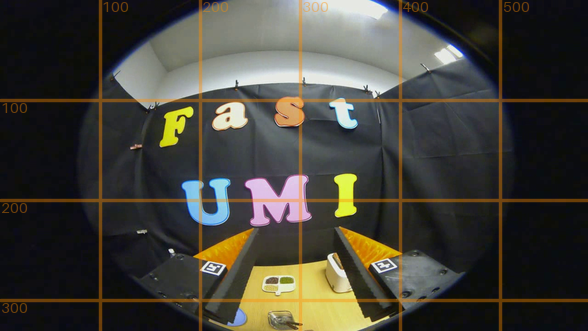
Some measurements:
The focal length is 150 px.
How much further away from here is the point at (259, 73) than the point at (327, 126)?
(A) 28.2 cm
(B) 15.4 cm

(B)

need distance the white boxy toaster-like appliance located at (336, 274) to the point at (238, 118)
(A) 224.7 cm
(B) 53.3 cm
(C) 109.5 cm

(C)

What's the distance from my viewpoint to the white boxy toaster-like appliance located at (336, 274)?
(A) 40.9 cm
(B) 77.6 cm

(A)

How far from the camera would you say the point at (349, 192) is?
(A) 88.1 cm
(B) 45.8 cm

(A)

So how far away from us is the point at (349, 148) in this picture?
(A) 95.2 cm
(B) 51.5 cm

(A)

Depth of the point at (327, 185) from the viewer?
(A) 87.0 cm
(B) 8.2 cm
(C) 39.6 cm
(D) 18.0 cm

(A)

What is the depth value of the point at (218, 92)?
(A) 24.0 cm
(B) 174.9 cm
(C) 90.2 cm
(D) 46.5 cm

(C)

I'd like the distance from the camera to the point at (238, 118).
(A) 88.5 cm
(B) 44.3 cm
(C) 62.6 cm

(A)

